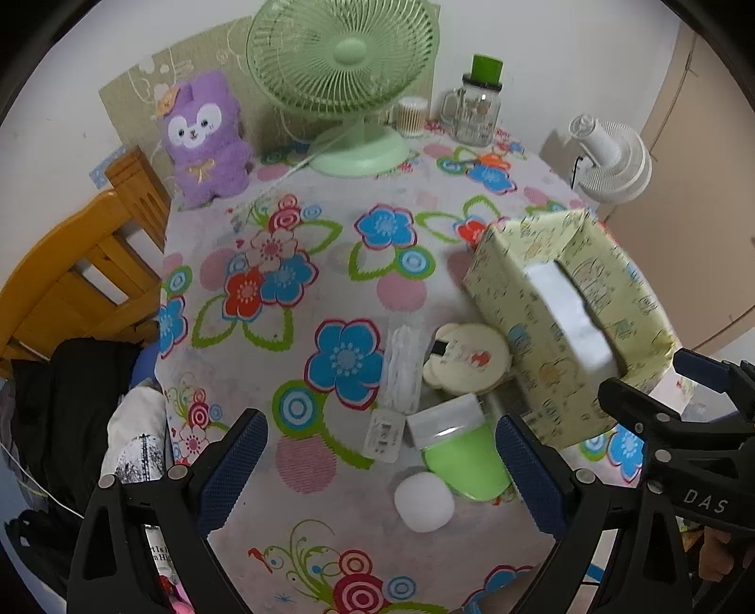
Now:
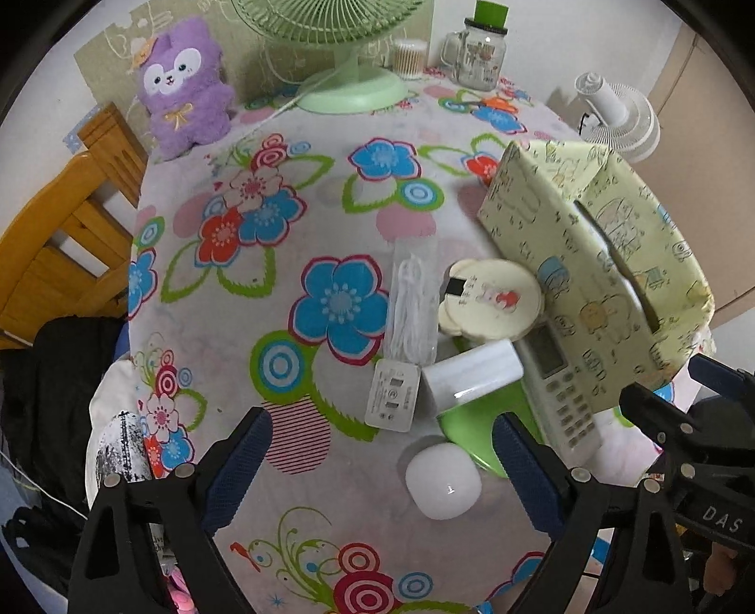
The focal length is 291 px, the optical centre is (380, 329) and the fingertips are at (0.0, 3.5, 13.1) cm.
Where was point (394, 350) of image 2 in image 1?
[386, 401]
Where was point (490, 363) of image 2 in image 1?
[463, 411]
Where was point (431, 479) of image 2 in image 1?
[415, 500]
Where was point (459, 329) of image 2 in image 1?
[439, 384]
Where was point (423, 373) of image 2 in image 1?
[407, 420]
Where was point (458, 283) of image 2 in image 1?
[442, 345]
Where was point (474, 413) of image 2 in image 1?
[451, 449]
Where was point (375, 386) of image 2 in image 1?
[371, 428]
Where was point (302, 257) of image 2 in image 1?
[315, 318]
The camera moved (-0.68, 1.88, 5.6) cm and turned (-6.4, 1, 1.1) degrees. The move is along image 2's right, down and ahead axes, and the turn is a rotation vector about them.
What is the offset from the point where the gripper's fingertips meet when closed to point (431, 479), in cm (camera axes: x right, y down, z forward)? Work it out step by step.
In image 1: (415, 500)
Lens distortion: too large to triangulate
Estimated depth: about 17.0 cm
Right of the camera: about 3.3 cm
Down from the camera: about 9.7 cm
From the fingertips = (right, down, depth) - fingertips = (3.3, 9.7, 17.0) - (0.0, 3.5, 13.1) = (3.3, 6.2, 3.9) cm
Would the fingertips close on that exact spot? no
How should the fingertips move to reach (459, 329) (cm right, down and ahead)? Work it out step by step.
In image 1: (439, 384)
Lens distortion: small
Corrected for the turn = (439, 384) rotated by (6.4, -1, -1.1) degrees = (434, 350)
Parallax in x = 434 - 459 = -25 px
Pixels from centre = 434 - 380 = 54 px
Depth = (focal length * move right - pixels from centre * move ahead) / parallax = (291 * (-0.68) - 54 * 5.6) / (-25) = (-197.88 - 302.4) / (-25) = -500.28 / (-25) = 20.0 cm
Right of the camera: about 5.6 cm
Down from the camera: about 0.0 cm
From the fingertips = (right, down, depth) - fingertips = (5.6, 0.0, 20.0) - (0.0, 3.5, 13.1) = (5.6, -3.5, 6.9) cm
Would the fingertips close on that exact spot? no
